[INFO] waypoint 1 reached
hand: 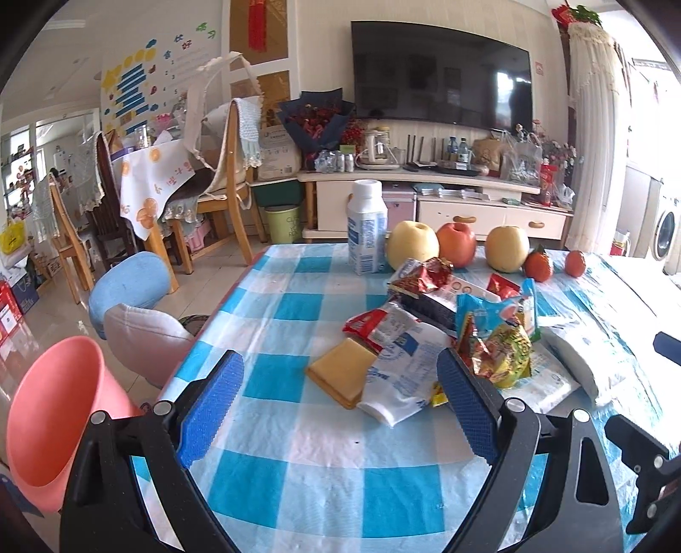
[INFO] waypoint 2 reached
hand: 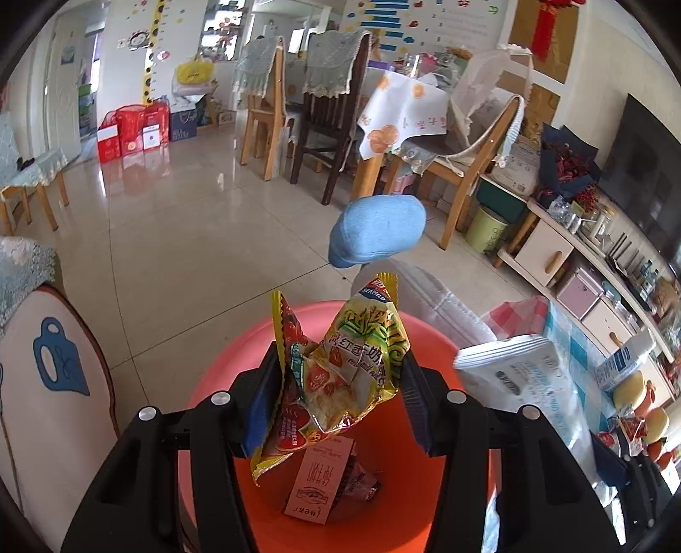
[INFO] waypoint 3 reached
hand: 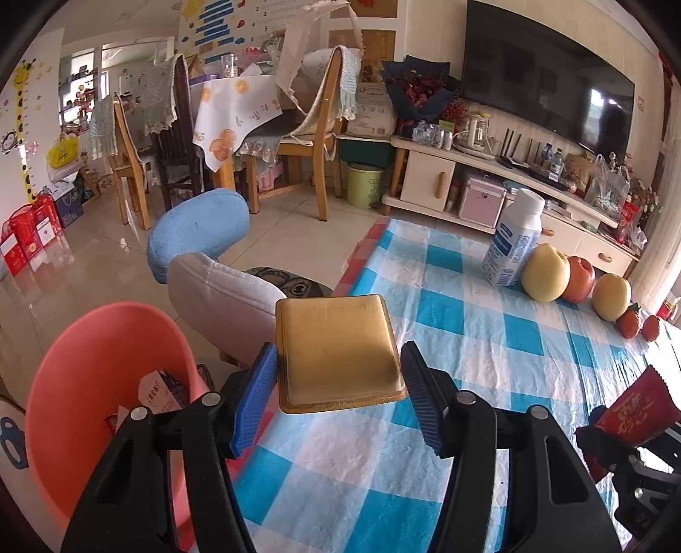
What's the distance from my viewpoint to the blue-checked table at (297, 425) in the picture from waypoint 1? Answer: 0.188 m or so.
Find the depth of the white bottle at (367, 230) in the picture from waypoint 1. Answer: 0.355 m, roughly.
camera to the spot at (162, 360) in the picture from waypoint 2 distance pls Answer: Roughly 0.592 m.
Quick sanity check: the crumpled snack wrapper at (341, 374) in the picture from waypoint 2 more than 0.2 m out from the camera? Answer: no
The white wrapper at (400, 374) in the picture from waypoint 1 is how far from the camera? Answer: Its depth is about 0.203 m.
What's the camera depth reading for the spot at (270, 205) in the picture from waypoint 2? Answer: I'd say 1.292 m.
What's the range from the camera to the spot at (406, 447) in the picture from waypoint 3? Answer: It's roughly 0.165 m from the lens.
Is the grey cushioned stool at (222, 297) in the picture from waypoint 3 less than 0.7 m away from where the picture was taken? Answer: yes
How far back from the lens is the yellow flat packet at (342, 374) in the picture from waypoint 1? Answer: Estimated at 0.224 m.
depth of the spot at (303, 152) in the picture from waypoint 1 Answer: Estimated at 1.387 m.
